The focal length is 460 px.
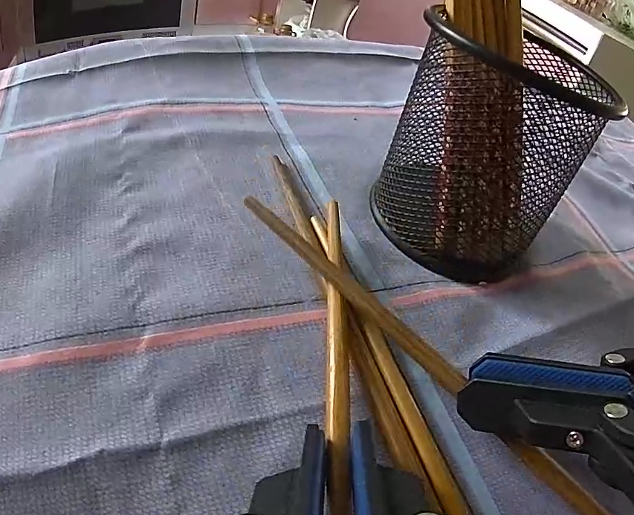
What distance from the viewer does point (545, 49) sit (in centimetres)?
18.6

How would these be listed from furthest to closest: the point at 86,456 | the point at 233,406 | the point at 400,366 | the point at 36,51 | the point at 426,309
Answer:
the point at 36,51 > the point at 426,309 > the point at 400,366 > the point at 233,406 > the point at 86,456

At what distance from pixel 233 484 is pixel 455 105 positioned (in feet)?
0.476

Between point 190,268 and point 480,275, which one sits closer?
point 190,268

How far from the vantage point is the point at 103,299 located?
149 millimetres

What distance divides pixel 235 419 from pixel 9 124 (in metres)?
0.217

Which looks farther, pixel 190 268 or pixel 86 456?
pixel 190 268

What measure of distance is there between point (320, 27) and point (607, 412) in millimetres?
1785

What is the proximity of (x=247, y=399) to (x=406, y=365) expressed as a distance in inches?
2.25

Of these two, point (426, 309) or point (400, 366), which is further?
point (426, 309)

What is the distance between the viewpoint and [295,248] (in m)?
0.184

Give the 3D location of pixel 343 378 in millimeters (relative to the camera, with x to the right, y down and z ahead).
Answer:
(8, 37, 138)

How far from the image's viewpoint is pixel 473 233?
7.08 inches

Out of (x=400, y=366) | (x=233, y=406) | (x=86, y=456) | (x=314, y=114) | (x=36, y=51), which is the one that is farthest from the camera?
(x=36, y=51)

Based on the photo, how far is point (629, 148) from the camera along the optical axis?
0.398m

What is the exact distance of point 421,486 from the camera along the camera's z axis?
3.50 inches

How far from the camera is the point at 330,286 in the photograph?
168 mm

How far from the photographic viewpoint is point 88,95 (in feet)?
0.788

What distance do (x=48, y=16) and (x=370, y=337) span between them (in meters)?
2.412

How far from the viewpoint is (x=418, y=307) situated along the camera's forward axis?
177 mm

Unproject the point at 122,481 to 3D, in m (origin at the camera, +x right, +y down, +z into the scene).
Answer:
(-0.055, 0.060, 0.107)

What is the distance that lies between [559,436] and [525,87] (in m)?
0.109

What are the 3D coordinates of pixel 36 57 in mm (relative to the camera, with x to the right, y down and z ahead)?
(-1413, -1065, 1846)
